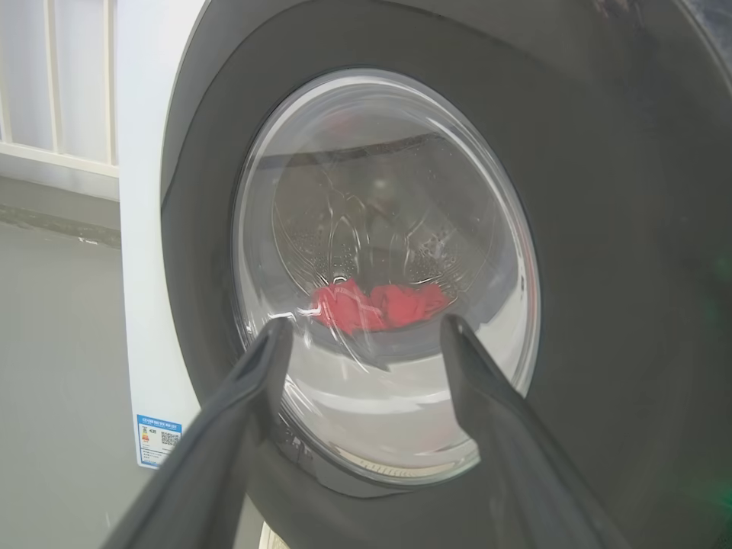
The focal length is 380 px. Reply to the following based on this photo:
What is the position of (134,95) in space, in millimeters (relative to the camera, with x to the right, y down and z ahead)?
(-228, -176, 350)

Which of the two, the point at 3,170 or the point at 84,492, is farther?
the point at 3,170

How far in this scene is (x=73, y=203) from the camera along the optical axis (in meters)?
1.016

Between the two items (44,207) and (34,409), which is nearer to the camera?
(34,409)

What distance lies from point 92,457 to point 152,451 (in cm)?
11.6

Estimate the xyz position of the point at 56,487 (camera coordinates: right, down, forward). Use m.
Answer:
(-0.457, 0.316, 0.526)

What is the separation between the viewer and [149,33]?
1.080 feet

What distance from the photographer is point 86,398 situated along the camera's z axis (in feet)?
2.191

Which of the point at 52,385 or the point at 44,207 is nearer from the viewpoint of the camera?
the point at 52,385

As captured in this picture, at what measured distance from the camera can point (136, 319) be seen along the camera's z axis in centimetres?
46.5

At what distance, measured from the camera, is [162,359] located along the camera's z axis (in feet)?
1.599

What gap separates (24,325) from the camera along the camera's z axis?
0.758 meters

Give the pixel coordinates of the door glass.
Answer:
(380,306)

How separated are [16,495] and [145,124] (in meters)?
0.561

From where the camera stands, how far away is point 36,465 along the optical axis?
54.4cm

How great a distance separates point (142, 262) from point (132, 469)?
0.373 m

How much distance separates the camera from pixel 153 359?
0.489 metres

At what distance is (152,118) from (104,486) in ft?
1.782
